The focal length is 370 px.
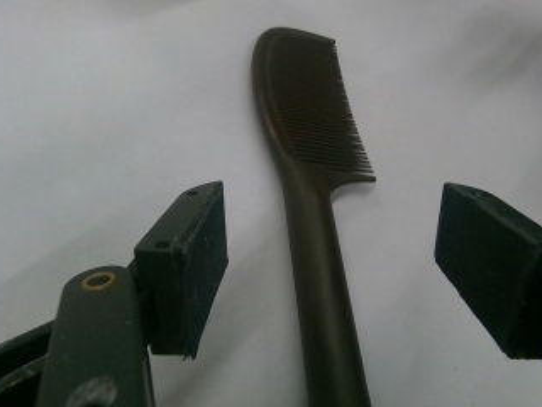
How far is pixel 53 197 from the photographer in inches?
5.44

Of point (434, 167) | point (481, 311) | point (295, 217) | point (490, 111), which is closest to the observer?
point (481, 311)

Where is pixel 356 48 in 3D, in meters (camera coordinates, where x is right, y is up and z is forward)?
(0.054, 0.097, 0.226)

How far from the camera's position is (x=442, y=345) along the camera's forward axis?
143 mm

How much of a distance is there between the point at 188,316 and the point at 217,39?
0.557 ft

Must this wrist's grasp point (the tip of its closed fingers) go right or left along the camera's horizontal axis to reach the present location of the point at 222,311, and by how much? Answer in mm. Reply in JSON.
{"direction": "left", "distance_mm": 34}

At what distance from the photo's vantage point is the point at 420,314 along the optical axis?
0.147m

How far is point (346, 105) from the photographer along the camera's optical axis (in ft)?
0.633

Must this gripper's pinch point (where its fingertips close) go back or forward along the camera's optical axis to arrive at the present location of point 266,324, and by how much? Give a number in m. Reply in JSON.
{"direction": "forward", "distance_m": 0.022}

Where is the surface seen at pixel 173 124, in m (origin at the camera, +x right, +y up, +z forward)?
(-0.043, 0.035, 0.167)

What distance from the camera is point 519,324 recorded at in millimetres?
70

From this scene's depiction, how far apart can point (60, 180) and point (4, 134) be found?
29 mm

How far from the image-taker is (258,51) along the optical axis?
0.194 m

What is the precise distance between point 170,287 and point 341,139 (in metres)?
0.128

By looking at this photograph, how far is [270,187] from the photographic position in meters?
0.162

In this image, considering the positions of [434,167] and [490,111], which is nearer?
[434,167]

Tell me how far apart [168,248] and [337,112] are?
0.141 m

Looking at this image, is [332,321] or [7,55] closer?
[332,321]

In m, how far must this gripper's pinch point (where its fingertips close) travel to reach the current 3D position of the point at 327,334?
0.041

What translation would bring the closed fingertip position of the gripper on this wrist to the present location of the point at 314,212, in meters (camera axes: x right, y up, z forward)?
(0.000, -0.002, 0.032)

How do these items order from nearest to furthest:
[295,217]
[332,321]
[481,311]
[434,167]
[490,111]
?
[481,311], [332,321], [295,217], [434,167], [490,111]

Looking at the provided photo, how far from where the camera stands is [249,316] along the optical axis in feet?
0.435

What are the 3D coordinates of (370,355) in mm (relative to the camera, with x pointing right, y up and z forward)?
(37, -57, 135)

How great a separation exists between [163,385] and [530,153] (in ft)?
0.774

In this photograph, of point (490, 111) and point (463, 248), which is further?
point (490, 111)

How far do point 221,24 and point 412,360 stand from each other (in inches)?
7.62

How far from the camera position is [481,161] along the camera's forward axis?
0.202 metres
